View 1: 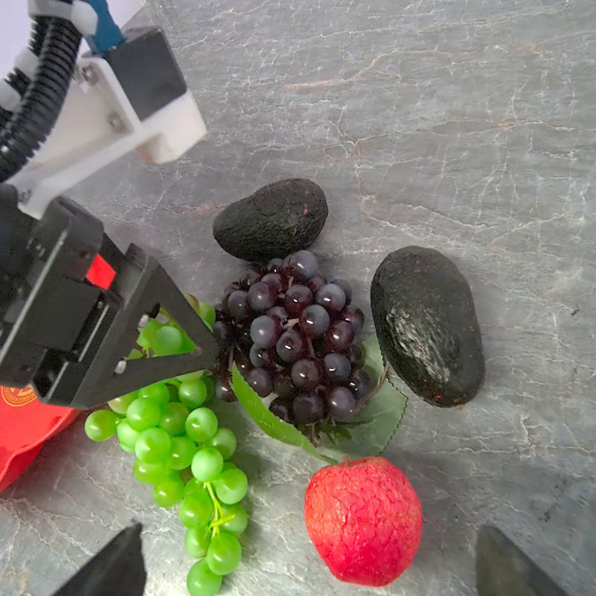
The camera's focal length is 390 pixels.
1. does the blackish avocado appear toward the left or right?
Right
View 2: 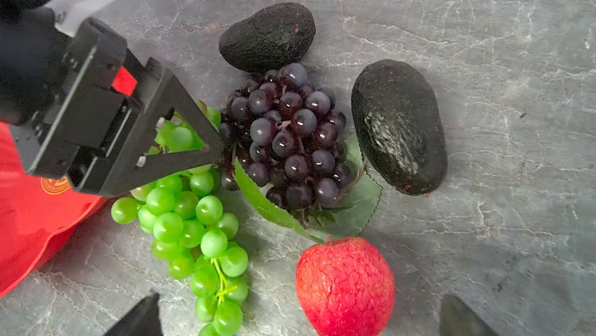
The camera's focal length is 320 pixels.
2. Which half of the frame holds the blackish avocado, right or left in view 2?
Right
